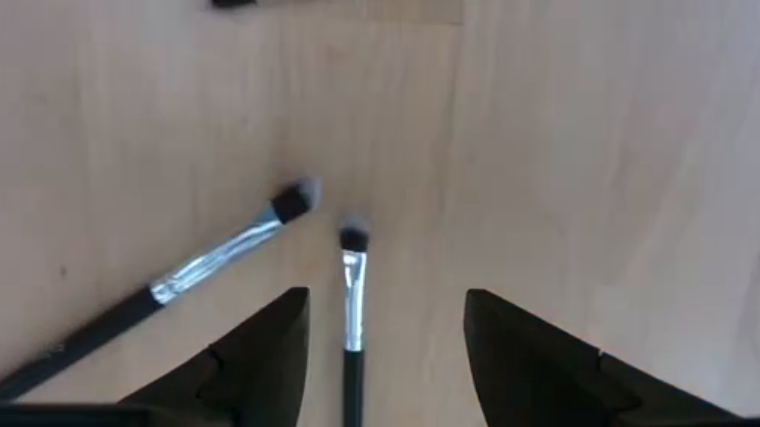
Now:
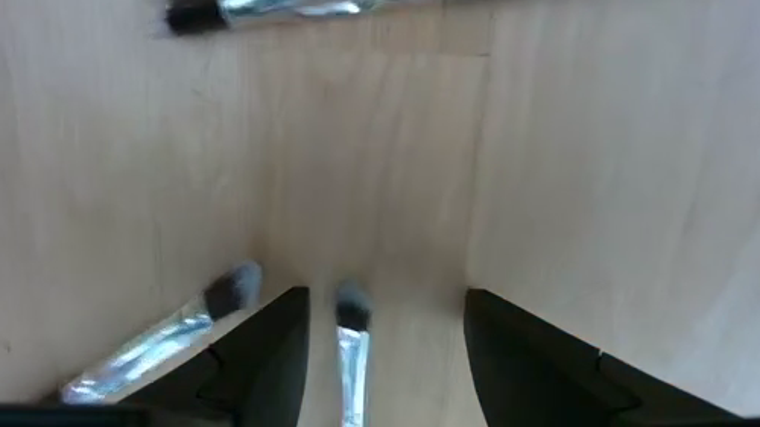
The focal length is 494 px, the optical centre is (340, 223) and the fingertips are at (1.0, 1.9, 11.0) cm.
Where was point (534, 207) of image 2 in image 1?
[497, 150]
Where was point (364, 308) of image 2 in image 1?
[362, 231]
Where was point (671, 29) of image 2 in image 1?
[602, 5]
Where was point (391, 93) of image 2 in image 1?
[384, 55]
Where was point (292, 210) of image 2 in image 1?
[305, 152]
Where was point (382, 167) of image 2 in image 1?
[377, 115]
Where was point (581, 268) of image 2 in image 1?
[534, 203]
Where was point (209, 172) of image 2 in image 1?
[237, 120]
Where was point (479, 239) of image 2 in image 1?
[454, 175]
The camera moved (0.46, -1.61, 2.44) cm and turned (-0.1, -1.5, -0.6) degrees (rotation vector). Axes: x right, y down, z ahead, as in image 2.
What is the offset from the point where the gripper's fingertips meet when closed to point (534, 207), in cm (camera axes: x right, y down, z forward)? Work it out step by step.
Match in image 1: (497, 150)
Lens distortion: small
Without the rotation = (497, 150) rotated by (0.1, 1.5, 0.6) degrees = (512, 150)
Parallax in y = 150 − 207 = -57 px
Pixels from centre = 150 − 223 = -73 px
Depth = (focal length × move down − pixels from centre × move ahead) / parallax = (494 × (-1.61) − (-73) × 2.44) / (-57) = (-795.34 − (-178.12)) / (-57) = -617.22 / (-57) = 10.8 cm
Right of the camera = (x − centre x) × depth / focal length = (534 − 340) × 10.8 / 494 = 4.2 cm
Down from the camera = (y − centre y) × depth / focal length = (207 − 223) × 10.8 / 494 = -0.3 cm
From the fingertips = (right, down, depth) − fingertips = (4.2, -0.3, 10.8) − (1.0, 1.9, 11.0) = (3.2, -2.2, -0.2) cm
Between the fingers? no
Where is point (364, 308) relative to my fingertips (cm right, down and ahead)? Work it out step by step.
Match in image 1: (362, 231)
Lens distortion: small
Without the rotation = (362, 231) rotated by (0.1, 1.5, 0.6) degrees = (375, 230)
Parallax in y = 230 − 308 = -78 px
Pixels from centre = 230 − 223 = 7 px
Depth = (focal length × move down − pixels from centre × move ahead) / parallax = (494 × (-1.61) − 7 × 2.44) / (-78) = (-795.34 − 17.08) / (-78) = -812.42 / (-78) = 10.4 cm
Right of the camera = (x − centre x) × depth / focal length = (364 − 340) × 10.4 / 494 = 0.5 cm
Down from the camera = (y − centre y) × depth / focal length = (308 − 223) × 10.4 / 494 = 1.8 cm
From the fingertips = (right, down, depth) − fingertips = (0.5, 1.8, 10.4) − (1.0, 1.9, 11.0) = (-0.5, -0.1, -0.6) cm
Between the fingers? yes
